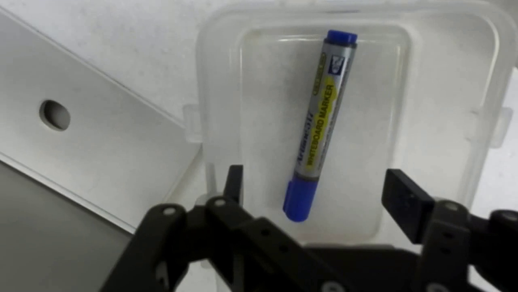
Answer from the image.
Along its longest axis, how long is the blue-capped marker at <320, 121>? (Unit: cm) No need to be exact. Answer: Approximately 13 cm
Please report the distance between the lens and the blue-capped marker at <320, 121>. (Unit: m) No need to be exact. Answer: Approximately 0.18 m
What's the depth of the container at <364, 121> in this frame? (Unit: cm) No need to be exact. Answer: Approximately 20 cm
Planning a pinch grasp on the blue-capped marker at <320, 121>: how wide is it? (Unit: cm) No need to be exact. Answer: Approximately 2 cm
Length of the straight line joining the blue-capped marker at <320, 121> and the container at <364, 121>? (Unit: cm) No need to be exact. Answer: Approximately 4 cm
